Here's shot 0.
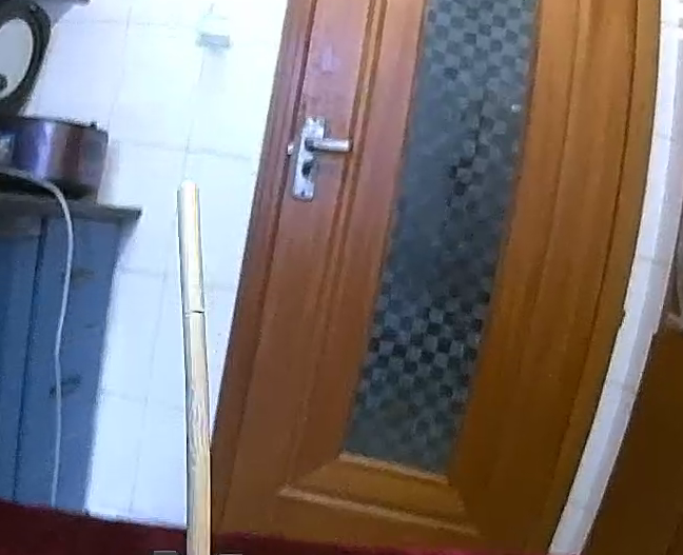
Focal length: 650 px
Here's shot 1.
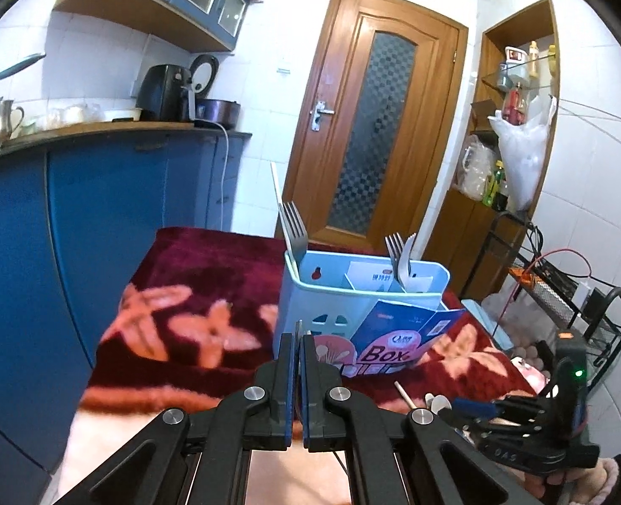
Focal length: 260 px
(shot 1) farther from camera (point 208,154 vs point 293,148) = point 293,148
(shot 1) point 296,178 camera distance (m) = 1.48
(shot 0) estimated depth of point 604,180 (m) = 1.40
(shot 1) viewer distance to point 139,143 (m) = 0.57
